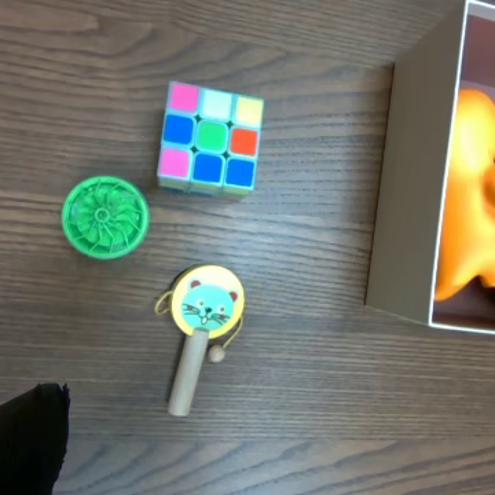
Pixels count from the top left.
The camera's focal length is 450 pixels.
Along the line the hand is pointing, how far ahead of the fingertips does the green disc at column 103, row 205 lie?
approximately 18.8cm
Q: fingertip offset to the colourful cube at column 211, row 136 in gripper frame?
left: 4.4cm, then up: 1.7cm, then forward: 18.8cm
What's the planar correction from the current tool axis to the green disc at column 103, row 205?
left: 11.3cm, then down: 2.5cm
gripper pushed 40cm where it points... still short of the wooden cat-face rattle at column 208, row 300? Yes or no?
no
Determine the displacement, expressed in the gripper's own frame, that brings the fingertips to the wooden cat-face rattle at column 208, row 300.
left: 5.2cm, then down: 8.9cm, then forward: 18.0cm
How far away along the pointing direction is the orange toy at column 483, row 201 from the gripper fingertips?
approximately 20.1cm
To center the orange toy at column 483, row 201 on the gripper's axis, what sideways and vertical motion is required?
right: 12.6cm, then down: 2.7cm
